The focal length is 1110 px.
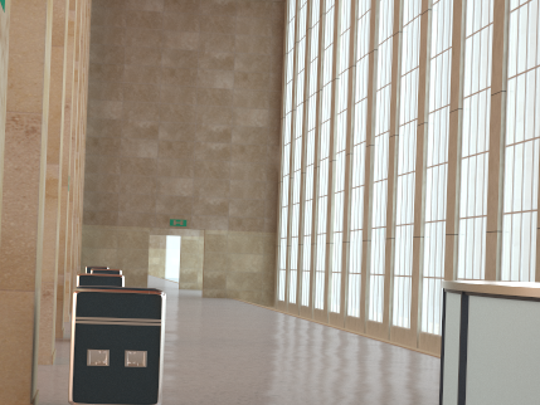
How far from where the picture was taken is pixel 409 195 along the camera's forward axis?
3625 centimetres

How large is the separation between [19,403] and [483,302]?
17.8 feet

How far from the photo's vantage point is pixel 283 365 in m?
21.0

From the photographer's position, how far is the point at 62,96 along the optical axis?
1945 cm

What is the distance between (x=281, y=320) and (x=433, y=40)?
1094 centimetres

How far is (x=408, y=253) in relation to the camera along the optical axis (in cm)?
3606

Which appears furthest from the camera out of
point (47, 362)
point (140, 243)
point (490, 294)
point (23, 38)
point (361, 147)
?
point (140, 243)

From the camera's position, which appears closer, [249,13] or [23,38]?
[23,38]

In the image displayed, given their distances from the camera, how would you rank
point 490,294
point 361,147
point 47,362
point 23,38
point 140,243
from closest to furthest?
1. point 490,294
2. point 23,38
3. point 47,362
4. point 361,147
5. point 140,243

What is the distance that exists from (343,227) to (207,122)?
708 inches

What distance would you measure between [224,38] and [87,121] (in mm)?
8795

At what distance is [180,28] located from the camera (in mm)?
60977

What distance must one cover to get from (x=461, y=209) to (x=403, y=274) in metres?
5.88

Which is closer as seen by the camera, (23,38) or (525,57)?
(23,38)

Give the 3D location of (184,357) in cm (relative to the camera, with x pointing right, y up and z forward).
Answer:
(-168, -305, 2172)

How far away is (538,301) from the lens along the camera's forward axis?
31.6 feet

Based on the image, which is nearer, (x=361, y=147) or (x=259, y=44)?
(x=361, y=147)

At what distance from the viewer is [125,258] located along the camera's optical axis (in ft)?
196

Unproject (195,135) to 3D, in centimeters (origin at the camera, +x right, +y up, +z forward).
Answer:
(-407, 366, 6079)

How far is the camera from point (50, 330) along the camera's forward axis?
19.2m

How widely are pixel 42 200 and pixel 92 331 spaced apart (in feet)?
6.74

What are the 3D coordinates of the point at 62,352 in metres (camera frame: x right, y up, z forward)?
(-4.09, -2.96, 21.72)

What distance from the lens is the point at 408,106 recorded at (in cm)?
3693
